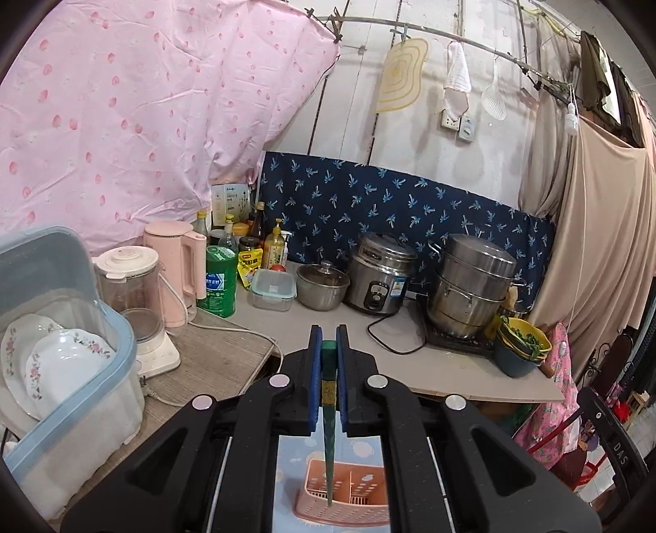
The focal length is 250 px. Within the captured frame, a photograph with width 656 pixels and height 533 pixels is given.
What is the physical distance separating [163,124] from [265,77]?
18.96 inches

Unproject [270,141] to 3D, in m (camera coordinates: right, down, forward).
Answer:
(-0.273, -0.581, 1.051)

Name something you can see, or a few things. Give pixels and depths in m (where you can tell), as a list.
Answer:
- green chopstick [328, 417]: 0.109 m
- pink utensil basket [361, 492]

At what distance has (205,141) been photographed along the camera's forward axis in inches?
26.73

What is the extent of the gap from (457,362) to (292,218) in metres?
0.917

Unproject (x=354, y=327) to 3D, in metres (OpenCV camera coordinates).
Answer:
(0.084, 0.200, 0.805)

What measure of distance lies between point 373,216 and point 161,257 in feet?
2.743

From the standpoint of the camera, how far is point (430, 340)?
2.539 feet

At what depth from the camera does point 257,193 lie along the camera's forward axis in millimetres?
1141

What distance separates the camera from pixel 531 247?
880 millimetres

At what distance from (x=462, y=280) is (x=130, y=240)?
3.097 ft

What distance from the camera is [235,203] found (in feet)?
3.224

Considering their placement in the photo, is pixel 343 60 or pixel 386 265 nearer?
pixel 386 265

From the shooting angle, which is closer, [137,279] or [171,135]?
[137,279]

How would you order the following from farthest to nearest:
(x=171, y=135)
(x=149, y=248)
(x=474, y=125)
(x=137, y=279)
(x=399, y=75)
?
1. (x=474, y=125)
2. (x=399, y=75)
3. (x=171, y=135)
4. (x=149, y=248)
5. (x=137, y=279)

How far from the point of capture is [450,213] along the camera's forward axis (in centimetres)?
98.0

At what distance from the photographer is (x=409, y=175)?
969 millimetres

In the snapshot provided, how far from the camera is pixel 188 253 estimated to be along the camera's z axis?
1.669ft
